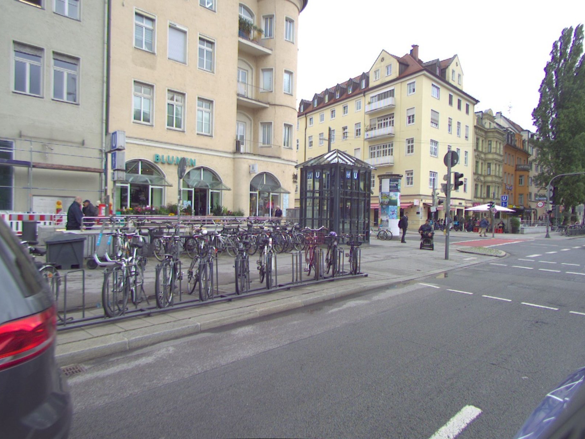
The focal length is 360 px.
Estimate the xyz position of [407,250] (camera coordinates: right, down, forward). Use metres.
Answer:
(4.77, 1.25, 15.55)

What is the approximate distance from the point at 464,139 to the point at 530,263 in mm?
42664

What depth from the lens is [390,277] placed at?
8865mm

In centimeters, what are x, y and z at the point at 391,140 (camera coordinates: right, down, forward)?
(1228, -953, 4629)

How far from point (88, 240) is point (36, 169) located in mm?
8684

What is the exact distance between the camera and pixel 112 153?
14293 millimetres

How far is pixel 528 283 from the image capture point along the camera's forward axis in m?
8.86

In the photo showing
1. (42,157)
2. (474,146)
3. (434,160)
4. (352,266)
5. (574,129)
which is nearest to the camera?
(352,266)

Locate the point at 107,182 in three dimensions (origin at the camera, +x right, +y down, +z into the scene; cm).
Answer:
(-961, -185, 1818)

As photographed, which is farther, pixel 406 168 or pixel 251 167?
pixel 406 168

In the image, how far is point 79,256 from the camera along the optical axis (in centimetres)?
1010

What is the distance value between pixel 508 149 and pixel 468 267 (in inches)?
2457

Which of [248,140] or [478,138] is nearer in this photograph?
[248,140]

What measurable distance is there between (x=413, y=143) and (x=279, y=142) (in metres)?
29.9

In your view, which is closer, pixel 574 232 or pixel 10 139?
pixel 10 139

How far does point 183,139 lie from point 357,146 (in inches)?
1343

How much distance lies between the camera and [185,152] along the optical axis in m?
21.4

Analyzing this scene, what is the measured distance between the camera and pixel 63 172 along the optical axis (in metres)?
16.8

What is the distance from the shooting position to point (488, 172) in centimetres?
5714

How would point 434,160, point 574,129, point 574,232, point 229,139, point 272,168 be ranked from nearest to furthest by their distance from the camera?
point 229,139 < point 272,168 < point 574,232 < point 434,160 < point 574,129

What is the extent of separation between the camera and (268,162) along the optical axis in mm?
25279

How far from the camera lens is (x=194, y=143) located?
21.8m

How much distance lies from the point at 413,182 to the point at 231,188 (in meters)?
28.0
